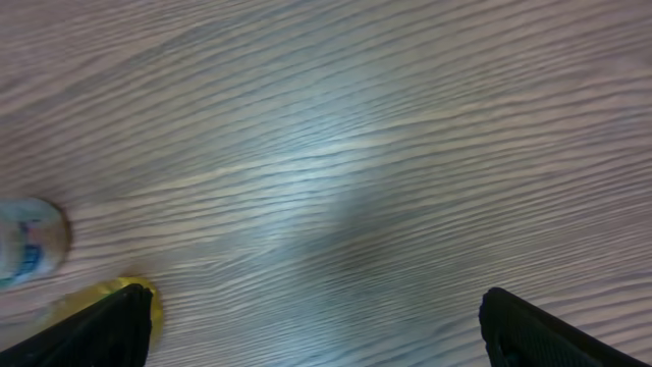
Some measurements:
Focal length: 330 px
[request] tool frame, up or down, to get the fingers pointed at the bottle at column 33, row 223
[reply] Down.
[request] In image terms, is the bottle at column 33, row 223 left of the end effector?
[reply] Yep.
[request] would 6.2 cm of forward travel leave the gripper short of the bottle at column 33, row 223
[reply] Yep.
